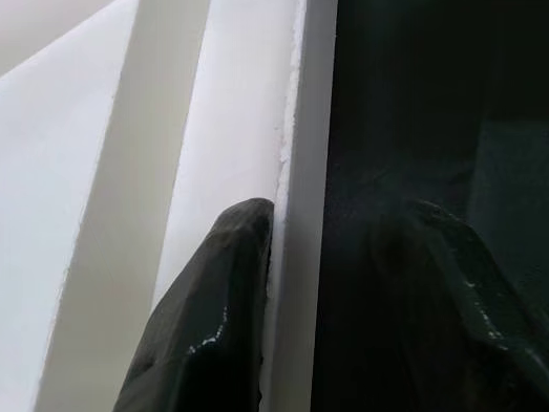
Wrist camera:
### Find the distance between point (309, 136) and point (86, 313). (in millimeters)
Somewhere around 70 mm.

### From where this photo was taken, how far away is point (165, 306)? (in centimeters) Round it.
Its depth is about 7 cm.

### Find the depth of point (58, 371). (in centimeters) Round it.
Its depth is about 10 cm.

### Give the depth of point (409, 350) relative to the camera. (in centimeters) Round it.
That's 8 cm.

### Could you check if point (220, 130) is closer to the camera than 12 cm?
no

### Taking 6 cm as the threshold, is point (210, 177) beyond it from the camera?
yes

